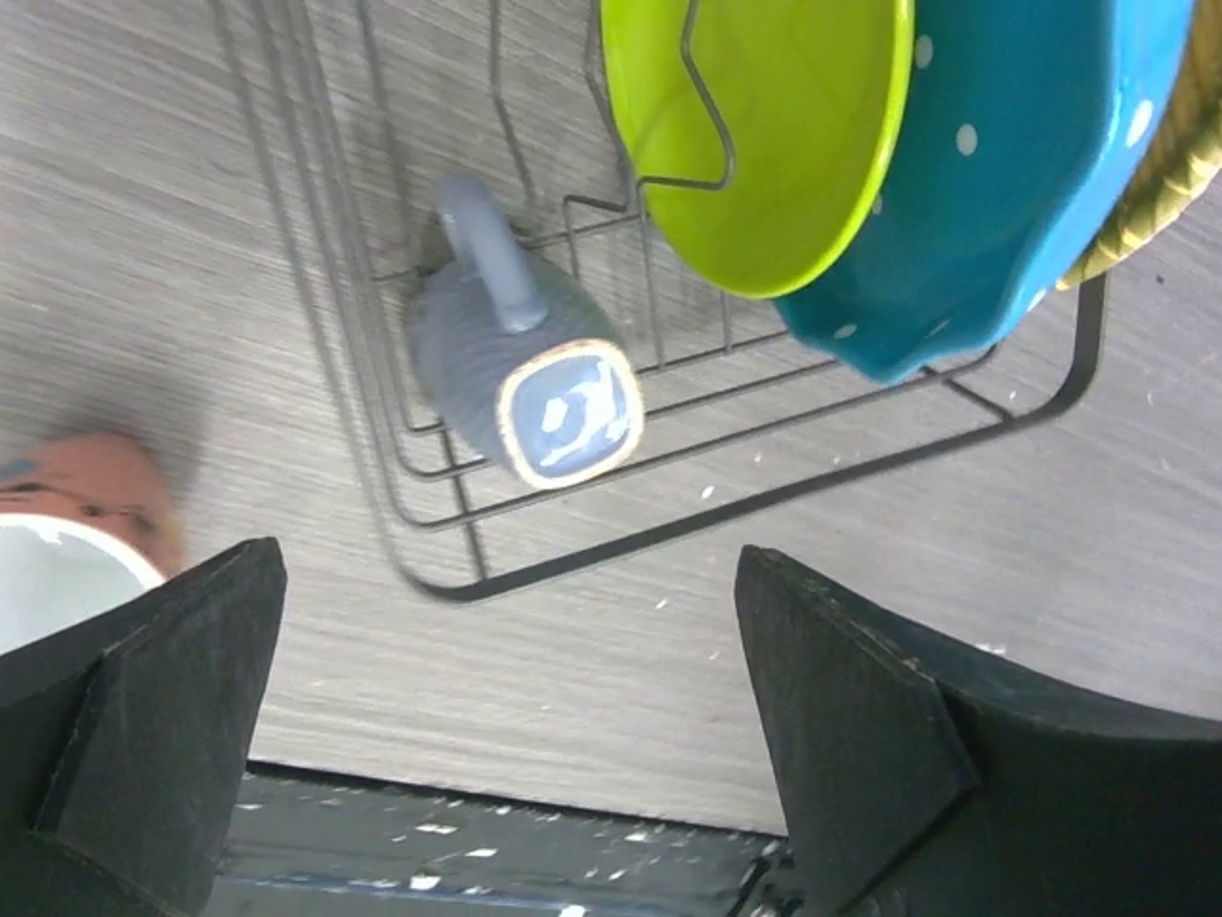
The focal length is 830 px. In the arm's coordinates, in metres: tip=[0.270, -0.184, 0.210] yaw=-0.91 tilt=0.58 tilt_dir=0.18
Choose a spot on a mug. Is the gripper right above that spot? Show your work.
Mug: at (529, 381)
Where the gripper would land: (367, 338)
Offset right in the picture ≈ 0.032 m
Offset up in the picture ≈ 0.010 m, after correcting for the viewing angle (in raw pixels, the point is below the landing spot)
Picture right, in the arm's axes = (cos(yaw), sin(yaw)) = (cos(-0.91), sin(-0.91)) = (0.614, -0.790)
Picture up, in the arm's axes = (-sin(yaw), cos(yaw)) = (0.790, 0.614)
Move = offset right × picture right + offset up × picture up = 0.032 × (0.614, -0.790) + 0.010 × (0.790, 0.614) = (0.028, -0.019) m
New position = tip + move = (0.270, -0.184) + (0.028, -0.019) = (0.298, -0.203) m
Distance to move = √(0.028² + (-0.019)²) = 0.034 m
Lined up (within 0.02 m)? 0.034 ≥ 0.02, so no
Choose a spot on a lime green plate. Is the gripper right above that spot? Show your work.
Lime green plate: at (799, 58)
Where the gripper would land: (367, 338)
Offset right in the picture ≈ 0.107 m
Offset up in the picture ≈ 0.093 m
Picture right, in the arm's axes = (cos(yaw), sin(yaw)) = (cos(-0.91), sin(-0.91)) = (0.614, -0.790)
Picture up, in the arm's axes = (-sin(yaw), cos(yaw)) = (0.790, 0.614)
Move = offset right × picture right + offset up × picture up = 0.107 × (0.614, -0.790) + 0.093 × (0.790, 0.614) = (0.139, -0.027) m
New position = tip + move = (0.270, -0.184) + (0.139, -0.027) = (0.409, -0.211) m
Distance to move = √(0.139² + (-0.027)²) = 0.142 m
Lined up (within 0.02 m)? 0.142 ≥ 0.02, so no
